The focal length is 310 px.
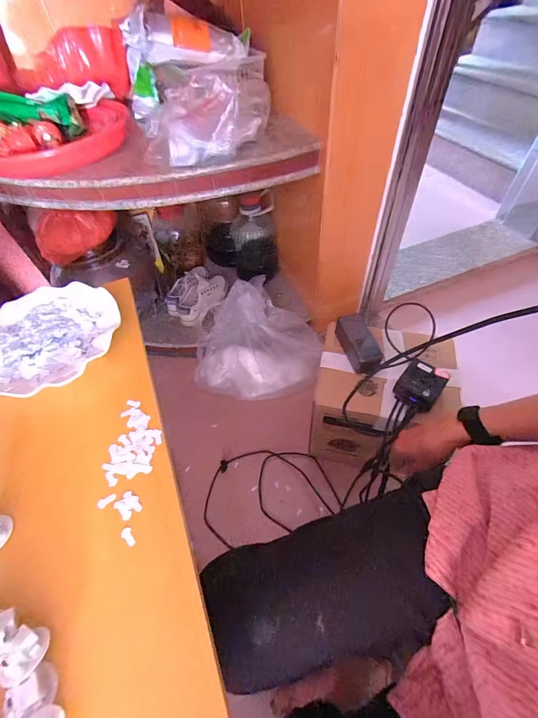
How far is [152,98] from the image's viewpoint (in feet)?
2.688

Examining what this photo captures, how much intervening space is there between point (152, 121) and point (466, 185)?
1.563 m

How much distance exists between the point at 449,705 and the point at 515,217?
1643 mm

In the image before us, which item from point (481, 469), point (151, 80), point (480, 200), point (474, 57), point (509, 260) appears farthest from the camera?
point (474, 57)

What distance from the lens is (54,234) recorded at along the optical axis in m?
0.824

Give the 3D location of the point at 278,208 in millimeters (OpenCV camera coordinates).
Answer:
(32, -520, 1082)

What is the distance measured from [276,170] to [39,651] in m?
0.781

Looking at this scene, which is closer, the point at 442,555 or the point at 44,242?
the point at 442,555

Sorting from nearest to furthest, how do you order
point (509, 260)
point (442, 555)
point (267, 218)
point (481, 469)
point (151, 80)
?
point (442, 555)
point (481, 469)
point (151, 80)
point (267, 218)
point (509, 260)

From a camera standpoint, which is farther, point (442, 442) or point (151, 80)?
point (151, 80)

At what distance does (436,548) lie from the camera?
30.6 cm

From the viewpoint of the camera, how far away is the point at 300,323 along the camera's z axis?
1.051m

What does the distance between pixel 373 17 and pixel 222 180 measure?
389mm

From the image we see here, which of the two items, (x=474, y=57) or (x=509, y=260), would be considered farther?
(x=474, y=57)

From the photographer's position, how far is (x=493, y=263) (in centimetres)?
122.9

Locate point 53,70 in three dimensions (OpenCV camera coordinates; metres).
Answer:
(-0.531, -0.710, 0.770)

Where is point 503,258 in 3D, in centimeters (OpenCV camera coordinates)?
(93.5, -39.9, 124.4)

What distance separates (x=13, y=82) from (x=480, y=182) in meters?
1.853

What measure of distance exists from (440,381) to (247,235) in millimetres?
823

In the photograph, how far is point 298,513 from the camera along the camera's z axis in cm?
79.2

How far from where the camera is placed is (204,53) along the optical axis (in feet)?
2.161

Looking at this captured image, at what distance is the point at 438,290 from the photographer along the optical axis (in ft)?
3.835

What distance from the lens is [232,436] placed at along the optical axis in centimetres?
94.1
